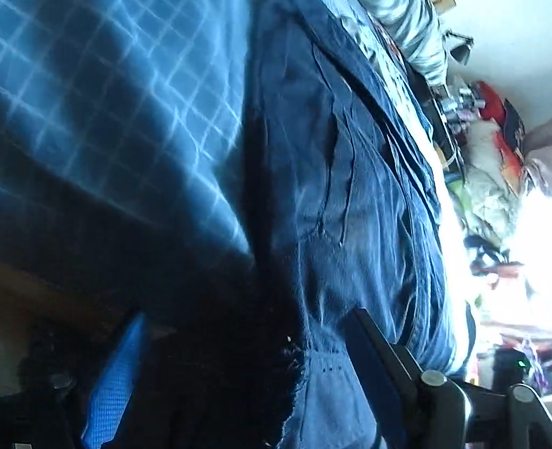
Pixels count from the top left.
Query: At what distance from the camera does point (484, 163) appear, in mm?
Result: Roughly 1908 mm.
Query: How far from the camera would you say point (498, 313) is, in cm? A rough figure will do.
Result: Roughly 187 cm.
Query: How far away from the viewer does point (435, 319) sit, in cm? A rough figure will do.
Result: Roughly 35 cm.
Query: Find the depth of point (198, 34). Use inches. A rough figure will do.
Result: Roughly 5 in.
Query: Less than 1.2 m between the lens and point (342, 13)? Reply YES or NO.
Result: YES.
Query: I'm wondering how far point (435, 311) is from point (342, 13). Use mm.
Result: Roughly 693 mm.
